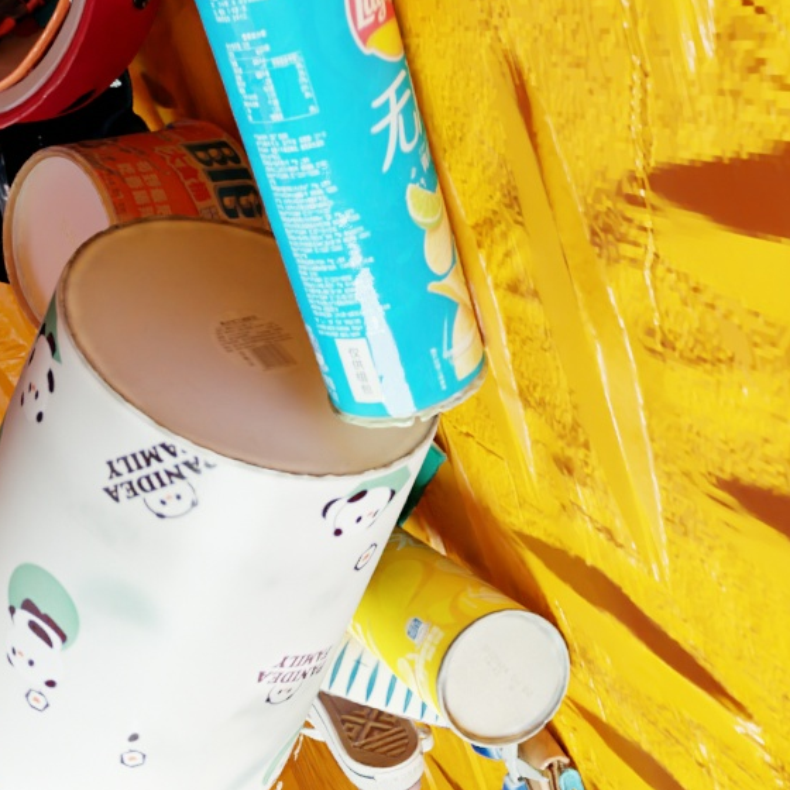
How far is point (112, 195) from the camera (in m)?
0.757
